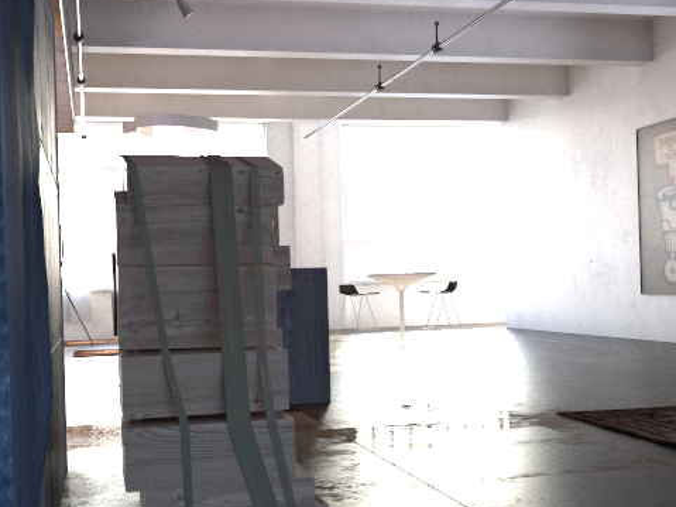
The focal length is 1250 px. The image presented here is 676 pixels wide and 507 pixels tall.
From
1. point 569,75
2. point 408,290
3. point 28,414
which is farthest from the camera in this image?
point 408,290

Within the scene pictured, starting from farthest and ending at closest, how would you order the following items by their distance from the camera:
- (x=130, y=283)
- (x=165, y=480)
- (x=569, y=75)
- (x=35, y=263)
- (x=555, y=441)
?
(x=569, y=75), (x=555, y=441), (x=130, y=283), (x=165, y=480), (x=35, y=263)

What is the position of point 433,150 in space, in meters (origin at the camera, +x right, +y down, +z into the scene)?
(1.82, -1.95, 23.69)

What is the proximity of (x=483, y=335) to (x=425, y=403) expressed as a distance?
394 inches

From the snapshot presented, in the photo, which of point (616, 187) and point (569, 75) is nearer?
point (616, 187)

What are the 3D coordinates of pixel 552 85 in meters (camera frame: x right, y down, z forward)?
(3.10, -2.44, 17.96)

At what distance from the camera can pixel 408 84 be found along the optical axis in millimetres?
17563

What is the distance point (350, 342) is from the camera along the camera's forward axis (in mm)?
17783

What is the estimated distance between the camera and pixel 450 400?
8709 millimetres

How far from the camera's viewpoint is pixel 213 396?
3635 mm

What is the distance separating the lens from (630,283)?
1599 cm

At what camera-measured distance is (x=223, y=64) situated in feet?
56.1

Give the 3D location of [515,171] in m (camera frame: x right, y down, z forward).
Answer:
(2.92, -1.35, 20.42)

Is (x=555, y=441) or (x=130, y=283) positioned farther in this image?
(x=555, y=441)

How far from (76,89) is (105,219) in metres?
5.71

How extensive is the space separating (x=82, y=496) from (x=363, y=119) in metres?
15.4

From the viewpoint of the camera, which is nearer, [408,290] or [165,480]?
[165,480]

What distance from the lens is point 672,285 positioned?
14728 mm

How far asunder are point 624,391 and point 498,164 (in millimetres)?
15424

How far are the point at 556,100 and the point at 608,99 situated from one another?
200cm

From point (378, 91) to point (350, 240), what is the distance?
7.51 metres

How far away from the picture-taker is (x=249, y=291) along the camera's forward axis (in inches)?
152

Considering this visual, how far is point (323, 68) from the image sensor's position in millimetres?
17347
